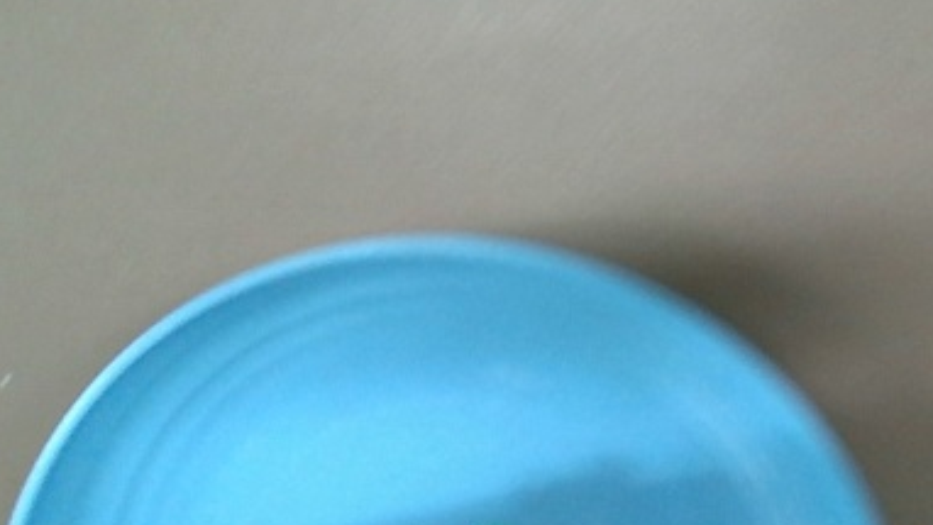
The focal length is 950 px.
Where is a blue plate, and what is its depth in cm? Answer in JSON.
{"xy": [243, 496], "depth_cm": 22.0}
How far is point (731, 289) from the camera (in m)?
0.215
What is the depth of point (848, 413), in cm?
21.8
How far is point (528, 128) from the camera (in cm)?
21.1
